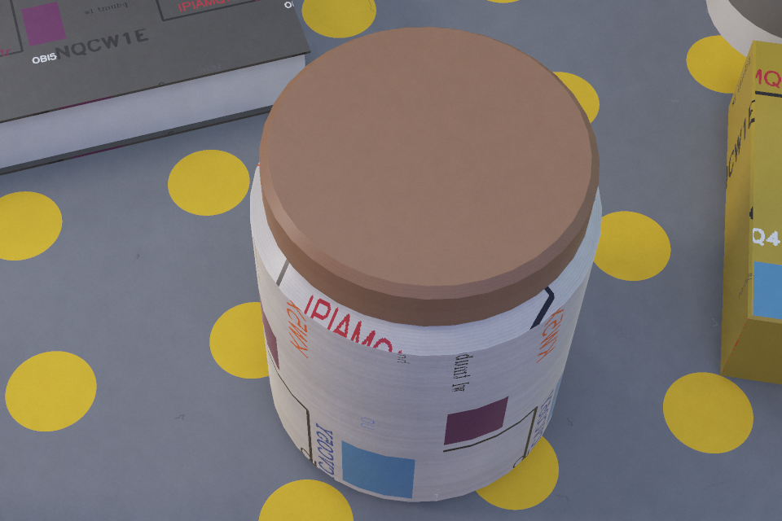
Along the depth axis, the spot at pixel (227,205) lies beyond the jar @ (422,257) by five inches.
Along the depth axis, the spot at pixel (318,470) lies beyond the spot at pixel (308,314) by three inches.
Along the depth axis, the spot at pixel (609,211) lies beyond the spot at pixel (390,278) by six inches.
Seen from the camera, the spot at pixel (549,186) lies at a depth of eleven inches.
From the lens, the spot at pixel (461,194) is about eleven inches away.
